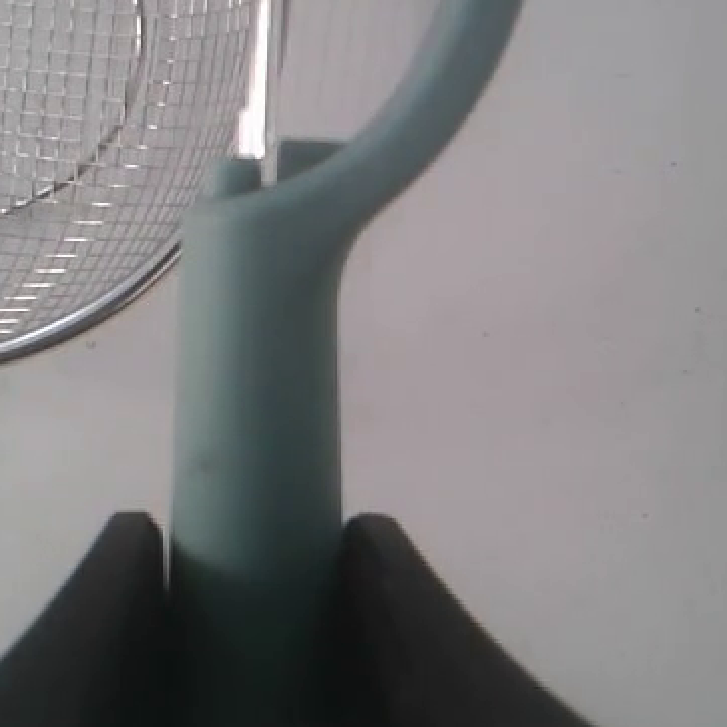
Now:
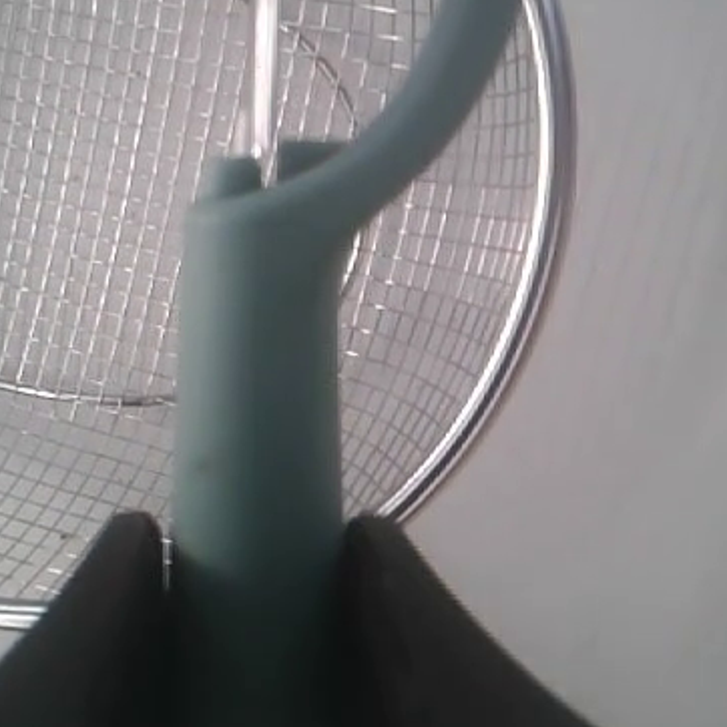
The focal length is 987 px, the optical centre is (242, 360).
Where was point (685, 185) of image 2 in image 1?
out of view
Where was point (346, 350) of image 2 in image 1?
[134, 149]
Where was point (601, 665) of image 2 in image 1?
[354, 368]
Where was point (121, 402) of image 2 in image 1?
out of view
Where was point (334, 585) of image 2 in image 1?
on the gripper
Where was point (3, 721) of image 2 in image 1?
on the gripper
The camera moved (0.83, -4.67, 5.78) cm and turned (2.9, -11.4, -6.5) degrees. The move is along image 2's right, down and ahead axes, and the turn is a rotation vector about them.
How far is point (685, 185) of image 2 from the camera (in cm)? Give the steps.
Match in image 1: out of view, so can't triangulate
Estimated depth ≈ 22.4 cm
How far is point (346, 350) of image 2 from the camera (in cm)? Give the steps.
Match in image 1: (134, 149)
Lens distortion: small
Corrected for the turn = (134, 149) rotated by (-2.9, 11.4, 6.5) degrees = (352, 201)
Parallax in y = 201 − 350 = -149 px
Pixels from centre = 201 − 360 = -159 px
Depth = (focal length × move down − pixels from centre × move ahead) / parallax = (987 × (-4.67) − (-159) × 5.78) / (-149) = (-4609.29 − (-919.02)) / (-149) = -3690.27 / (-149) = 24.8 cm
